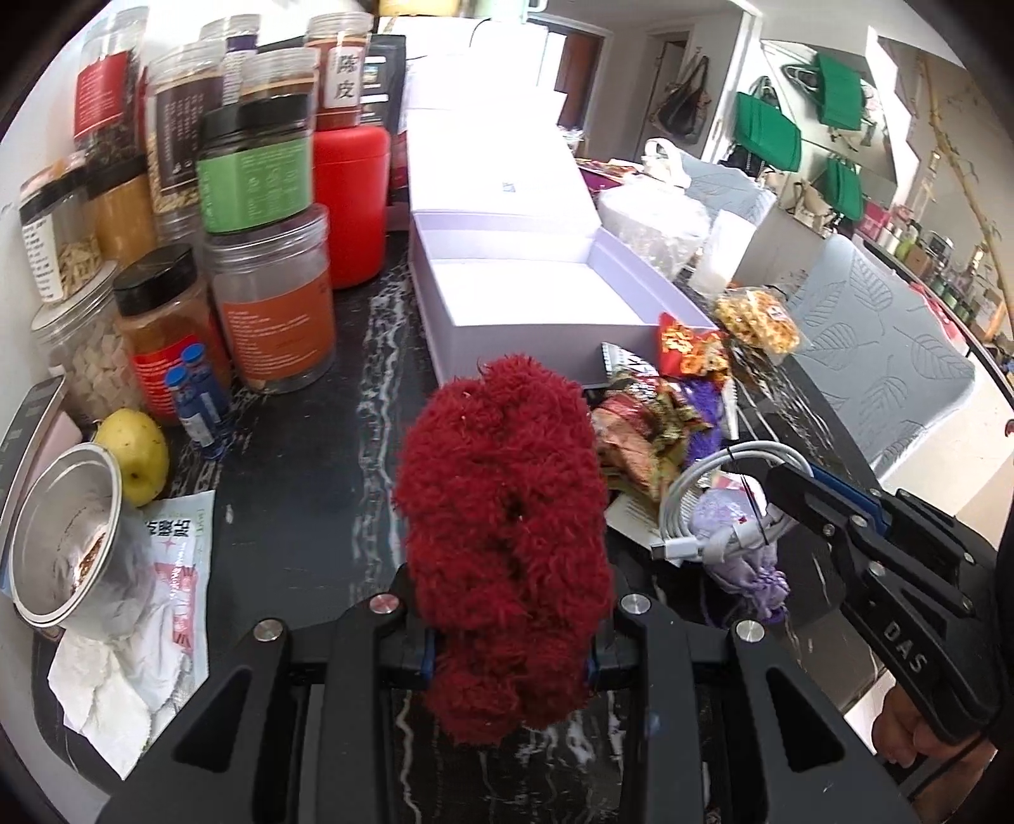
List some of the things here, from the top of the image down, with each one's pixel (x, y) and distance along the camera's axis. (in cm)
1. red plastic canister: [352, 165]; 24.7 cm
2. plastic jar: [254, 170]; 13.5 cm
3. plastic jar: [271, 286]; 18.1 cm
4. small blue bottle: [203, 381]; 16.9 cm
5. small blue bottle: [191, 412]; 16.1 cm
6. white coiled cable: [679, 544]; 16.1 cm

